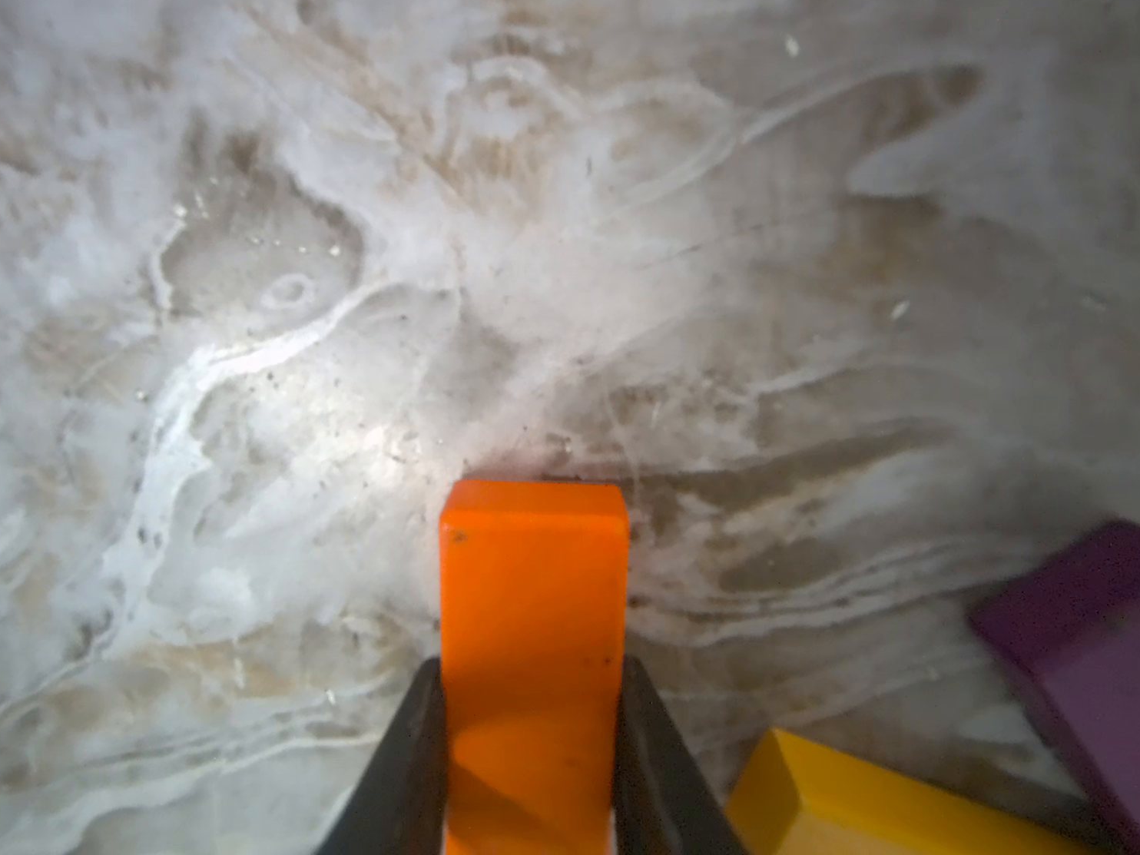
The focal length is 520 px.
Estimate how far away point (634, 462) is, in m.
0.09
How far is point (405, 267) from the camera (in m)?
0.09
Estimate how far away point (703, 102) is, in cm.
7.6
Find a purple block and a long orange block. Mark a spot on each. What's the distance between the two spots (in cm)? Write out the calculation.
Purple block: pixel (1133, 648), depth ≈ 7.4 cm
Long orange block: pixel (534, 542), depth ≈ 7.8 cm
Offset in the image plane ≈ 8.7 cm
Depth offset = 7.8 - 7.4 = 0.4 cm
Total distance = sqrt(offset in the image plane^2 + depth offset^2) = sqrt(8.7^2 + 0.4^2) = 8.7 cm
